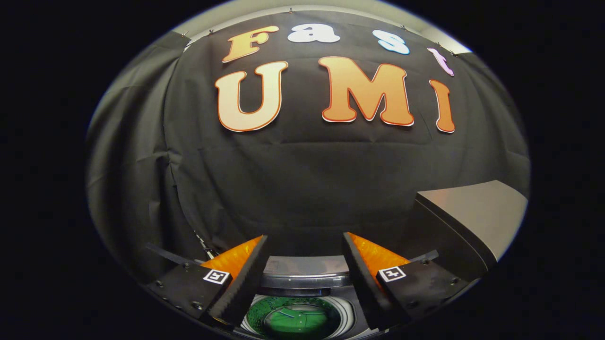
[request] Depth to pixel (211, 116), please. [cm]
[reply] 54.5
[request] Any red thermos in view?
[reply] no
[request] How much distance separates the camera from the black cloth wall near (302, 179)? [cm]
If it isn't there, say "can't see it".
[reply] 58.8
